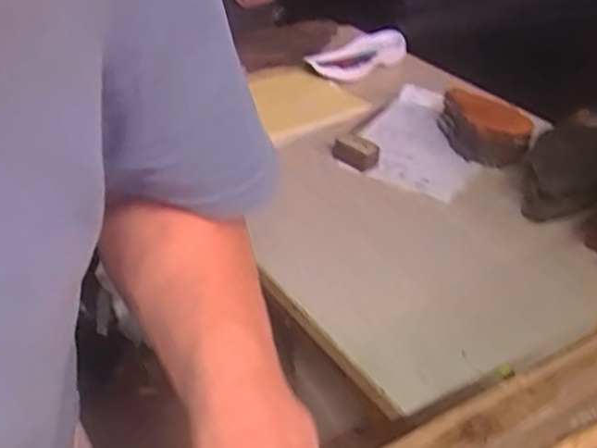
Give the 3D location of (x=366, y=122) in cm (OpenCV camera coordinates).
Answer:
(11.3, -17.0, 108.3)

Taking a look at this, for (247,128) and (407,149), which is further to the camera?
(407,149)

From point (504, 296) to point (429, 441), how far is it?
1.508 feet

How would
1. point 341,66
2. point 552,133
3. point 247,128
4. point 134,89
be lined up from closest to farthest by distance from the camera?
point 134,89
point 247,128
point 552,133
point 341,66

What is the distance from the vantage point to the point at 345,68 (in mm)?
1319

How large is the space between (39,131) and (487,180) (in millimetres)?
889

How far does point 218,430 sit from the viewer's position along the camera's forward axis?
0.803ft

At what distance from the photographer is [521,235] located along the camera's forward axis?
2.984ft

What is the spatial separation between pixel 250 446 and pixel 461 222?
72.5 cm

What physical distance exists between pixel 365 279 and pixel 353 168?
263 mm

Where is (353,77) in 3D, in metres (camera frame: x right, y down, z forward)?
(0.110, -0.298, 1.314)

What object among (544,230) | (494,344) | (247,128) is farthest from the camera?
(544,230)

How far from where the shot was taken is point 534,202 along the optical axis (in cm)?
94.8

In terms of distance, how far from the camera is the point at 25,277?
23.9 centimetres

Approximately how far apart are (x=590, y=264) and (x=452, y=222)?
18.4 cm

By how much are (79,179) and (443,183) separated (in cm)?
80.6

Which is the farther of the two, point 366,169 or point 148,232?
point 366,169

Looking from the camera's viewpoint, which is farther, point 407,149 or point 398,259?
point 407,149

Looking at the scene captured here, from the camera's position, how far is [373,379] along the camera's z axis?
67.4cm

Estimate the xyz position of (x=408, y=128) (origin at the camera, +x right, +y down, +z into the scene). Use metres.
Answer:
(0.192, -0.168, 1.138)

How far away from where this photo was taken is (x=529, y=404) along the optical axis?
1.300 feet

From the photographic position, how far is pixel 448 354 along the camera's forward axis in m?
0.71

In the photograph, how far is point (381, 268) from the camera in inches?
31.88
